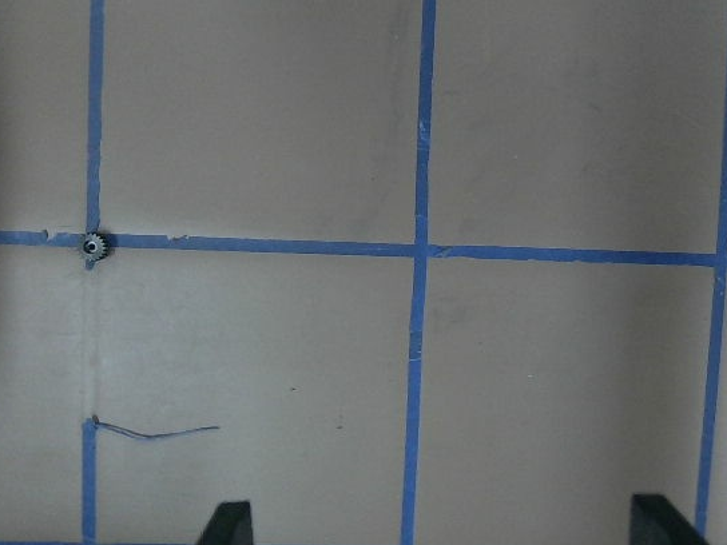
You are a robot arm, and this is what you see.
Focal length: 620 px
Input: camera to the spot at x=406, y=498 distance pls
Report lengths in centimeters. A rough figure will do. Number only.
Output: 48
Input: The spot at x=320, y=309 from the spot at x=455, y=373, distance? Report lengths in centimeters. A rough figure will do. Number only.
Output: 12
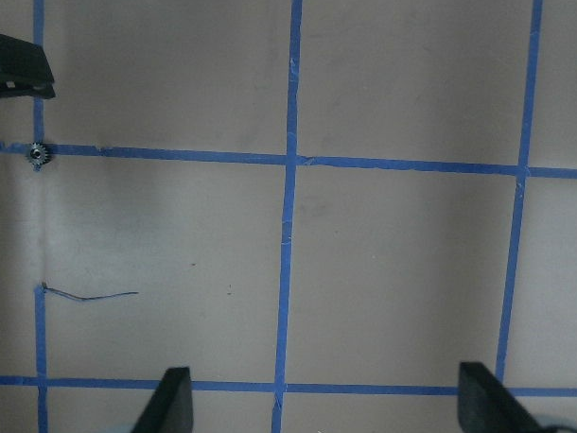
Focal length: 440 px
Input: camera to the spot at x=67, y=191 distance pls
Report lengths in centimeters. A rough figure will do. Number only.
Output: 43
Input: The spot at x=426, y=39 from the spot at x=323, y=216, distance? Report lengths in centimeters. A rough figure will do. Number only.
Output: 20
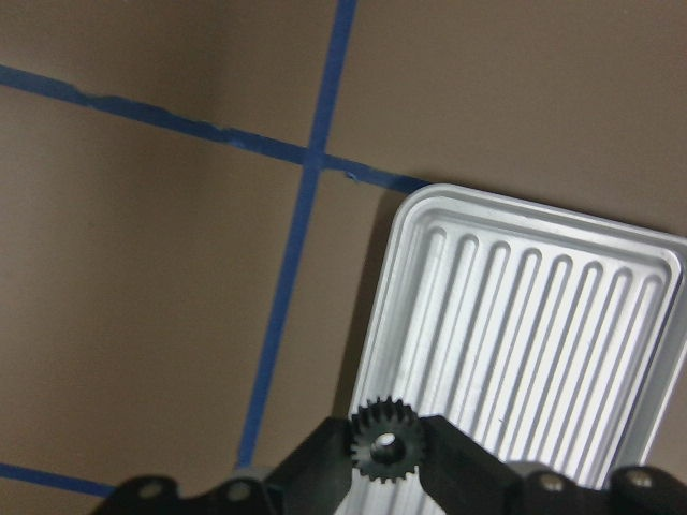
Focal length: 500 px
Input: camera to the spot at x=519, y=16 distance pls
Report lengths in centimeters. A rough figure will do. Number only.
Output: 27
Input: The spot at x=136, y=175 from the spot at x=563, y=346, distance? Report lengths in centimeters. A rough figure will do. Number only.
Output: 27
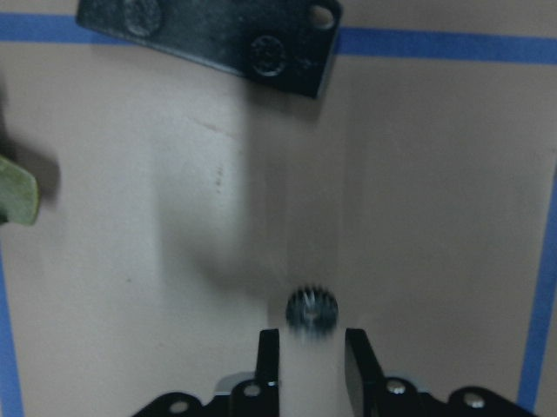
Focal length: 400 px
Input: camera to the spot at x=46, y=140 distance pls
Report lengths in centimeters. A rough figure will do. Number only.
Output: 17
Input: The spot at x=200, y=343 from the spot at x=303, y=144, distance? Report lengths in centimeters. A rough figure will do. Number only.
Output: 10
